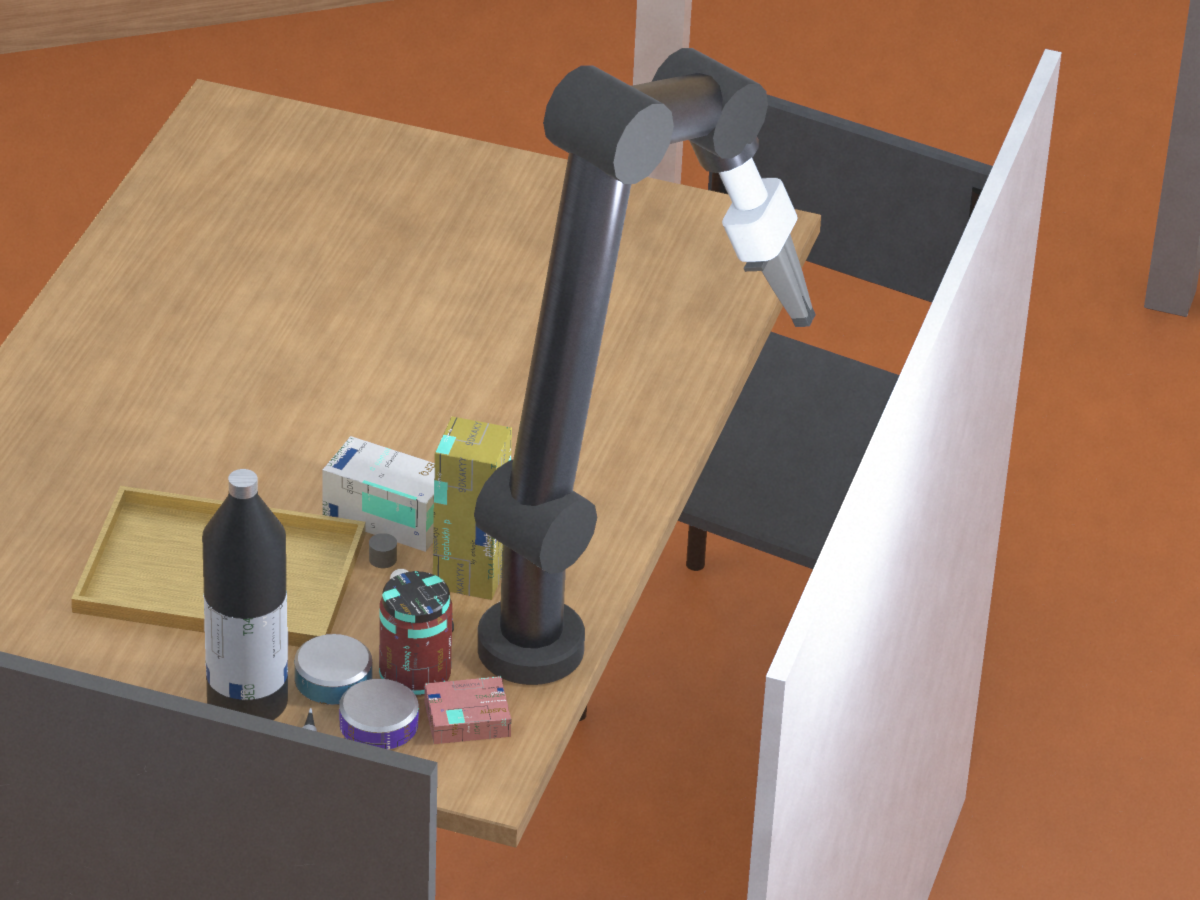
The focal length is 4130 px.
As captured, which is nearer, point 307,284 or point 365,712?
point 365,712

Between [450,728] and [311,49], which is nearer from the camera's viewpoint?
[450,728]

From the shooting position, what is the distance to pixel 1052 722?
5904 mm

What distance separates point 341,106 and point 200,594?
254.9cm

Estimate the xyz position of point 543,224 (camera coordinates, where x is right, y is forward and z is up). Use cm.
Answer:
(-7.1, 519.7, 28.4)

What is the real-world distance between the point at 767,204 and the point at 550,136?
0.434m

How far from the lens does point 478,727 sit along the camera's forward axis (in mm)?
4438

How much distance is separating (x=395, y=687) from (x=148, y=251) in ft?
2.942

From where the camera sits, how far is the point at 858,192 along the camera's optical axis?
5604 millimetres

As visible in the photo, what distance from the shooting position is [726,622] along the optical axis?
604.6 centimetres

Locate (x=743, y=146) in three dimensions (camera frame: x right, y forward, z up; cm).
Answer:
(15.7, 451.0, 33.2)

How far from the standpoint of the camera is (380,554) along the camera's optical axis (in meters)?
4.654

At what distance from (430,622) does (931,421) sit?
24.84 inches

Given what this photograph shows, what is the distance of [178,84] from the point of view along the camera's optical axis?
708.5cm

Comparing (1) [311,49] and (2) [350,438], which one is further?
(1) [311,49]

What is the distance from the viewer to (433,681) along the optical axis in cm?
449.1

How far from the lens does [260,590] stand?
14.229 ft
